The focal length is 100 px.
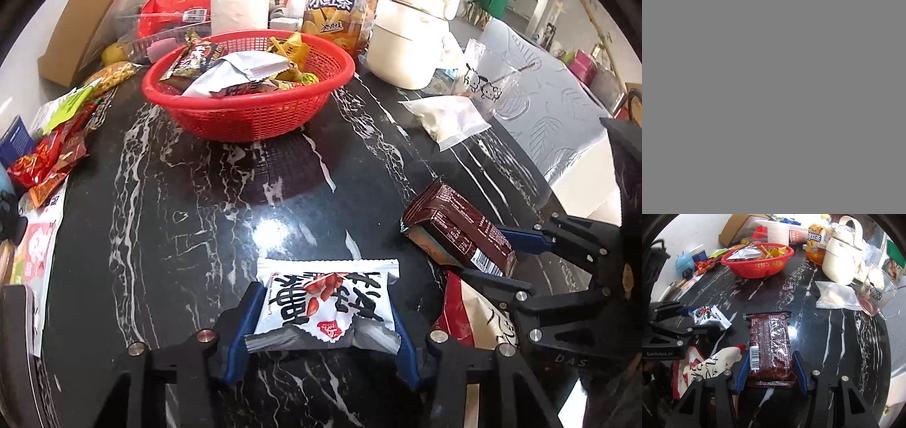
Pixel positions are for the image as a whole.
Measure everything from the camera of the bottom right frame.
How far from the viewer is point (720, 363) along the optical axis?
0.088m

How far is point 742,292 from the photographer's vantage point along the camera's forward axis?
0.631 ft

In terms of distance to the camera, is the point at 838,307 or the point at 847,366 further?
the point at 838,307

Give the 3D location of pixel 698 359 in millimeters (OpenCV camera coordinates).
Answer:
(-84, 38, 90)

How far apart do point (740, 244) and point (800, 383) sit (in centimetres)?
57.3

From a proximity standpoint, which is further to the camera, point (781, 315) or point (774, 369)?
point (781, 315)

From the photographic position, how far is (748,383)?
0.315 feet

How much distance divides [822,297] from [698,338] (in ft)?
0.660

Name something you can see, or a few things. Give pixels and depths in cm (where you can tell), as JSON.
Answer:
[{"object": "clear packet", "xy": [836, 296]}, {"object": "cartoon glass cup", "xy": [876, 296]}, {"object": "long dark brown snack packet", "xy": [770, 339], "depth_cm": 11.1}, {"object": "red mesh basket", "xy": [757, 266]}, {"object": "iced tea bottle", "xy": [817, 242]}, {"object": "cream kettle", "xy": [840, 262], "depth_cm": 15.4}]

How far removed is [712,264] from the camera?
0.264m

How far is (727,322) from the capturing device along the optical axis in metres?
0.138

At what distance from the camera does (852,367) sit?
10.8cm

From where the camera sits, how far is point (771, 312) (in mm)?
132

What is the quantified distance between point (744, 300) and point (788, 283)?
0.329 ft

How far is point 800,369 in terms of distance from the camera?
82 millimetres

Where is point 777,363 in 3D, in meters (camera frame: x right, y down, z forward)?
(0.006, 0.037, 0.098)

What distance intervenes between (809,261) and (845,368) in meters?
0.337

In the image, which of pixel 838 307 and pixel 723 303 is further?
pixel 723 303
